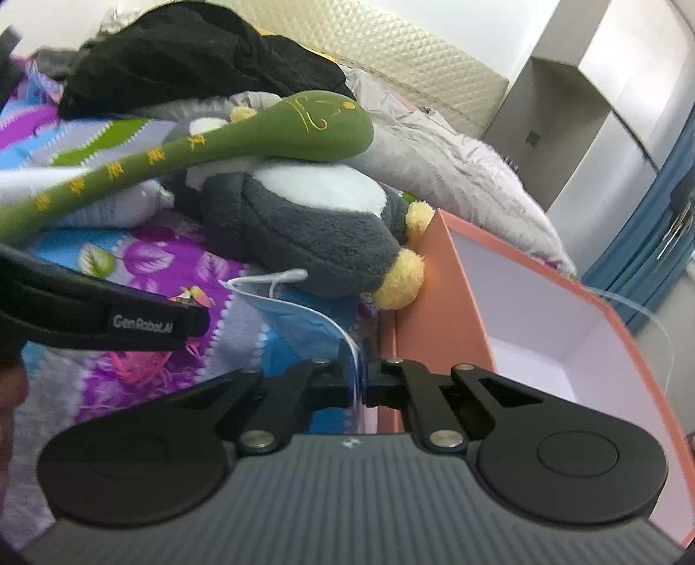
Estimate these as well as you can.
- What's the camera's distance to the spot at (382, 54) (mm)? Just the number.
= 1480
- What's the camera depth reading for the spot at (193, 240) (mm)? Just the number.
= 290
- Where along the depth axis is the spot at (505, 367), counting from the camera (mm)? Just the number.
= 346
